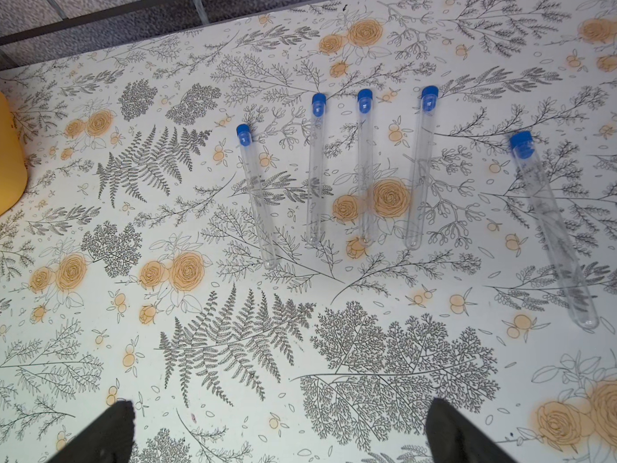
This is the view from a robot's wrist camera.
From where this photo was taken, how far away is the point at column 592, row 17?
about 13.6 in
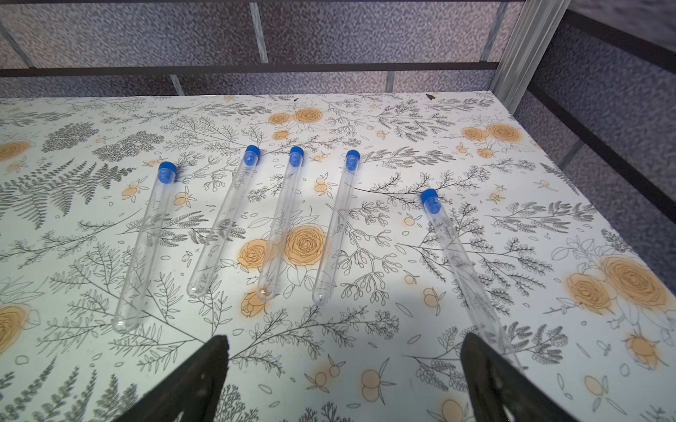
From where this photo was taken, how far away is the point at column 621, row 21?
about 10.3 in
